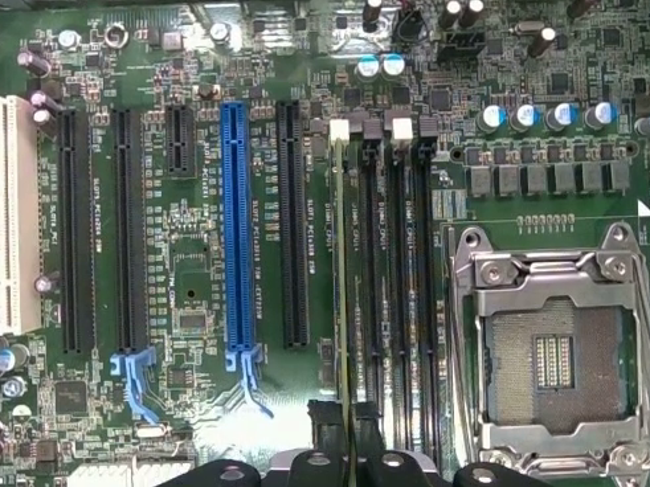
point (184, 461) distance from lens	7.8 inches.
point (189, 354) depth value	7.8 inches.
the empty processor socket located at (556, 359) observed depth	7.7 inches.
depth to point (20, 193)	7.3 inches.
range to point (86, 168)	7.7 inches.
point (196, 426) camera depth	7.8 inches.
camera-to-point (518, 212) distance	7.8 inches.
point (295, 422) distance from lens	7.8 inches.
